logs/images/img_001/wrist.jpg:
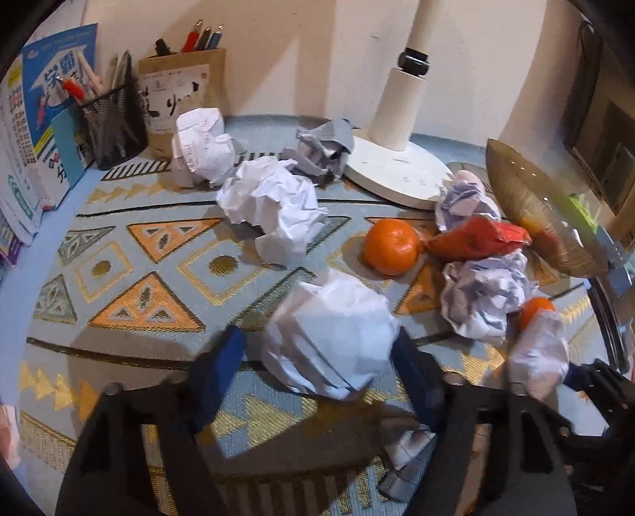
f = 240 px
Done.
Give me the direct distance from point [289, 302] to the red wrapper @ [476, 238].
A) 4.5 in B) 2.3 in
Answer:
A) 4.5 in
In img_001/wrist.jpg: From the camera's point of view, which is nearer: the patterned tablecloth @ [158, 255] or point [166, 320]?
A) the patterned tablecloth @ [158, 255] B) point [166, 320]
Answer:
B) point [166, 320]
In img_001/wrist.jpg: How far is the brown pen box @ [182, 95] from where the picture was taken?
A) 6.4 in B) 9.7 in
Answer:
A) 6.4 in
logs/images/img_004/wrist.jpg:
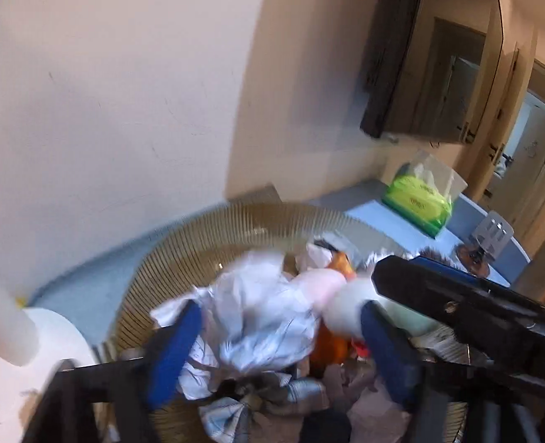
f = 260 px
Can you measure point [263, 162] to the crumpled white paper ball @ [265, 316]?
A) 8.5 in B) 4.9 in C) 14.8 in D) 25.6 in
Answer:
A) 8.5 in
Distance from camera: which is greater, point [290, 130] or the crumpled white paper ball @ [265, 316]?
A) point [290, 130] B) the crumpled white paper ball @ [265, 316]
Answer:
A) point [290, 130]
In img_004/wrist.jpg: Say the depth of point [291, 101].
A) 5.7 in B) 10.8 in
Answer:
B) 10.8 in
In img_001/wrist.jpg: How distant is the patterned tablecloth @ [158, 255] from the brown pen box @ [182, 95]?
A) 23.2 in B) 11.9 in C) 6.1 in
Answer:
C) 6.1 in
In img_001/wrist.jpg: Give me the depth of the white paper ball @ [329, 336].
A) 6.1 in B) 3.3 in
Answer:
B) 3.3 in
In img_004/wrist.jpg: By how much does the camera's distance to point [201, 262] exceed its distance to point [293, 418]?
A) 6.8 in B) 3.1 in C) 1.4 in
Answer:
B) 3.1 in
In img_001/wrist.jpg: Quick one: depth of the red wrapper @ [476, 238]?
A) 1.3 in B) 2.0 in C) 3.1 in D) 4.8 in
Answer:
D) 4.8 in
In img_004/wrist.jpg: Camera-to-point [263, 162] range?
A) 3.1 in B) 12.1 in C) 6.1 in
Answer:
B) 12.1 in
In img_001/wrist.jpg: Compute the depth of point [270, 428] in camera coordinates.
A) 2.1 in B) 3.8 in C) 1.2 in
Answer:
B) 3.8 in
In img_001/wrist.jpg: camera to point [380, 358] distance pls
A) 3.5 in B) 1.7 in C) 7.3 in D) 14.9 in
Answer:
A) 3.5 in
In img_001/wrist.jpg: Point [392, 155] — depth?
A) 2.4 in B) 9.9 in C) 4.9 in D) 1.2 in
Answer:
B) 9.9 in
